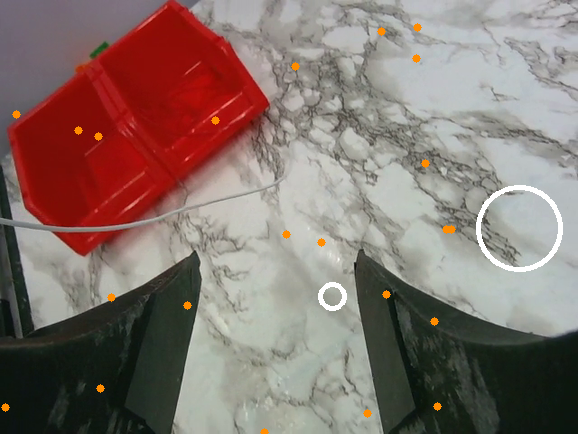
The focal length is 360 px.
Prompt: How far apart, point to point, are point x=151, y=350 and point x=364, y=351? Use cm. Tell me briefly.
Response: Roughly 19.1 cm in a straight line.

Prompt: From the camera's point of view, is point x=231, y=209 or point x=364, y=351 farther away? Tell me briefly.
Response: Point x=231, y=209 lies farther out.

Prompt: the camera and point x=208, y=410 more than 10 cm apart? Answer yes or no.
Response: yes

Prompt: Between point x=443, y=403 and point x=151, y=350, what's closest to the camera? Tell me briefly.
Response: Point x=443, y=403 is closest.

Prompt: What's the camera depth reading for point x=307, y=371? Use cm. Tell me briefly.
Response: The camera is 26.0 cm from point x=307, y=371.

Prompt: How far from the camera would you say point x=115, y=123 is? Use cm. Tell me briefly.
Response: I'd estimate 33.4 cm.

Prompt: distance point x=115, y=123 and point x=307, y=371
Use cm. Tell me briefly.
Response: Looks like 28.1 cm.

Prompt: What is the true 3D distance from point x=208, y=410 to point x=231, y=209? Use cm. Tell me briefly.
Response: I'd say 17.3 cm.

